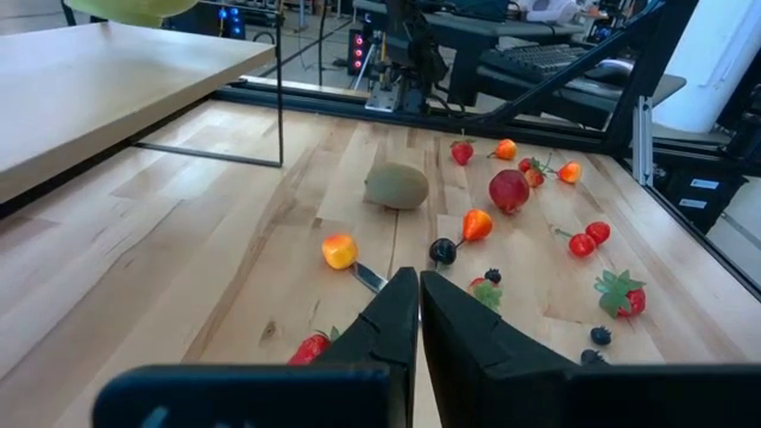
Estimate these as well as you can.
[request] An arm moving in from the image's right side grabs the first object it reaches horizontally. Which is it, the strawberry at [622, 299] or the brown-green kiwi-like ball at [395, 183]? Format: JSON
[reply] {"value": "the strawberry"}
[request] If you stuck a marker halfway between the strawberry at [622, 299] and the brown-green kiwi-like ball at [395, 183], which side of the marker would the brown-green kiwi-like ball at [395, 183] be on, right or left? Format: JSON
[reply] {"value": "left"}
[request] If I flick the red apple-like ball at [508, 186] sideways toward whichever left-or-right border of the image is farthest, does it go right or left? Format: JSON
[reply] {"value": "left"}
